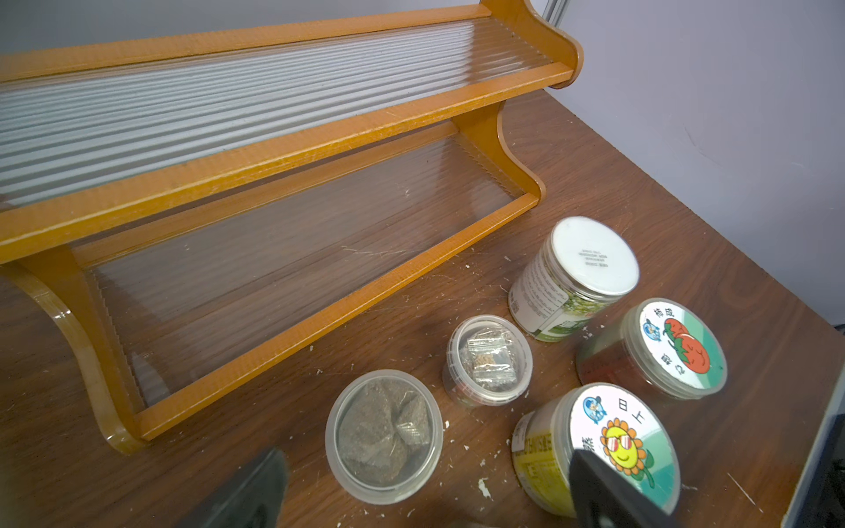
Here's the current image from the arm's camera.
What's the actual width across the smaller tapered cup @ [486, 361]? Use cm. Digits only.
7.2
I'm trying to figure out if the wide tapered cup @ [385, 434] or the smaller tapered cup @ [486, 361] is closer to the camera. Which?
wide tapered cup
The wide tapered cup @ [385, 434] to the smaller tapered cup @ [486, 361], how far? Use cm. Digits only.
9.4
